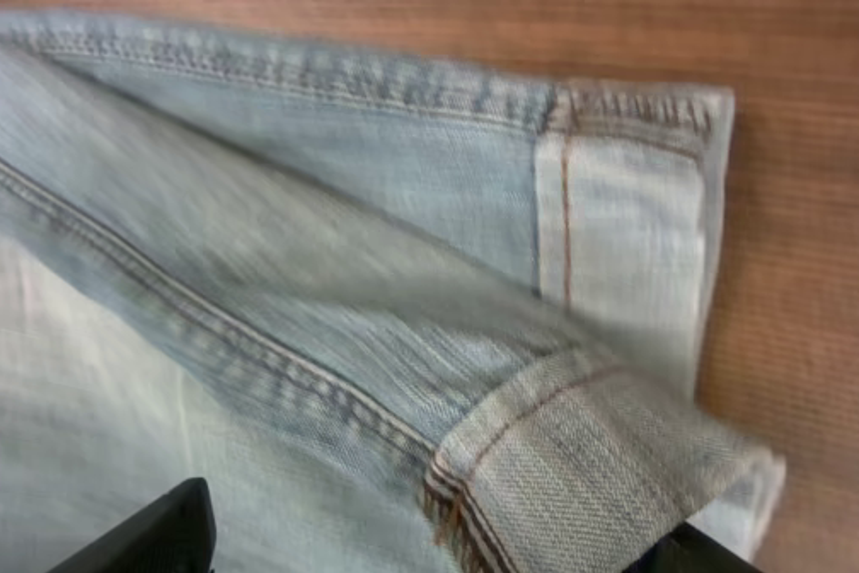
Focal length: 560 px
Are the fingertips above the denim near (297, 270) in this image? no
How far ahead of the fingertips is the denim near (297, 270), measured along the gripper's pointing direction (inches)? 2.9 in
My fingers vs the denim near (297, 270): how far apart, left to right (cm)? left 3.4 cm
